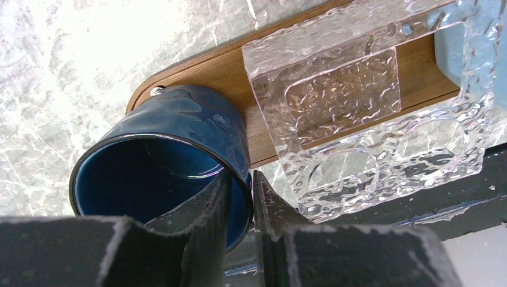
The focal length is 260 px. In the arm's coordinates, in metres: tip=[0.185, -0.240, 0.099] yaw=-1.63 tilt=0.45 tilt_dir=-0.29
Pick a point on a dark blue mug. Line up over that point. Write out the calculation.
Dark blue mug: pixel (176, 133)
Spot straight below the gripper: (242, 175)
Error right in the picture ≈ -0.030 m
Error up in the picture ≈ 0.037 m
Picture right, in the arm's axes = (cos(yaw), sin(yaw)) = (cos(-1.63), sin(-1.63)) = (-0.059, -0.998)
Picture up, in the arm's axes = (-sin(yaw), cos(yaw)) = (0.998, -0.059)
Move = error right · picture right + error up · picture up = -0.030 · (-0.059, -0.998) + 0.037 · (0.998, -0.059) = (0.039, 0.028) m
New position = tip + move = (0.185, -0.240) + (0.039, 0.028) = (0.224, -0.212) m
Length of the move = √(0.039² + 0.028²) = 0.048 m
Lined up before the move (within 0.02 m)? 0.048 ≥ 0.02, so no
